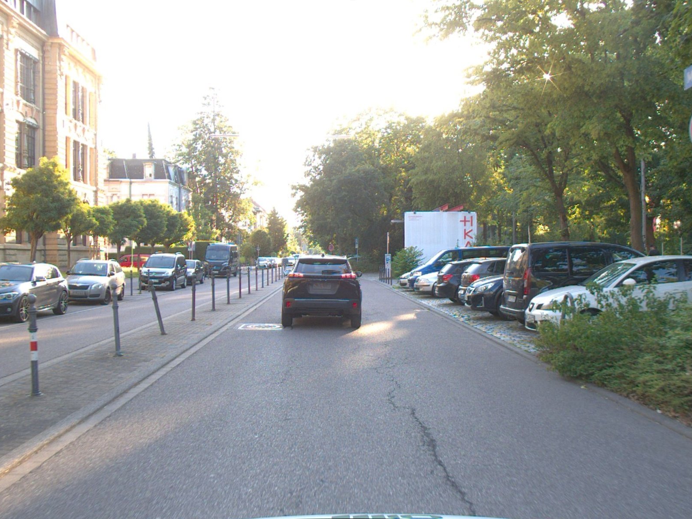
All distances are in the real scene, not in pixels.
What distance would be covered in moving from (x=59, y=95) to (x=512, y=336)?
4682 centimetres

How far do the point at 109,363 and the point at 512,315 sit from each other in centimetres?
869

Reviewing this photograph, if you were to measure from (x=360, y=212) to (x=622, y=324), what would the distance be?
59626 mm

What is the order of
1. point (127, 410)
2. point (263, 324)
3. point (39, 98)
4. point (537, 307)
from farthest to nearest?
point (39, 98)
point (263, 324)
point (537, 307)
point (127, 410)

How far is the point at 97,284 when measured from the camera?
24.3 meters

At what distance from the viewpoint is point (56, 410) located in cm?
691

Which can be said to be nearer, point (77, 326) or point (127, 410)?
point (127, 410)

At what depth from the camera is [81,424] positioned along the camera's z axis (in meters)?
6.38

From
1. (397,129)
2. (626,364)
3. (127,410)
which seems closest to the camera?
(127,410)

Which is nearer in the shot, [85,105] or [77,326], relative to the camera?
[77,326]

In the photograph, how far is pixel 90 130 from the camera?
58230 mm

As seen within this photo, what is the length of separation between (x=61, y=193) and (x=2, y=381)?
29.2 meters

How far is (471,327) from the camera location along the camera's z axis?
52.1 feet

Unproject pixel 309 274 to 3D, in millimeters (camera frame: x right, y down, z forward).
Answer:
(-746, 291, 14507)

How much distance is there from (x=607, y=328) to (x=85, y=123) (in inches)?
2238

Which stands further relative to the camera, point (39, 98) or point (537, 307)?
point (39, 98)

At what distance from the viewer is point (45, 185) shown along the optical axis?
35384 mm

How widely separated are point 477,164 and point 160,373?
42528 millimetres

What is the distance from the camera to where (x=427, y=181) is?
5026 centimetres

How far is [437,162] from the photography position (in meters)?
49.2

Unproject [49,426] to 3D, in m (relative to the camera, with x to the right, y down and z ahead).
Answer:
(-2.61, 1.40, 6.17)

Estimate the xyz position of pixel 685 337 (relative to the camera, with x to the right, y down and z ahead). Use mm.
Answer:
(3658, 807, 7507)

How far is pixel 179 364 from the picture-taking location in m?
10.1
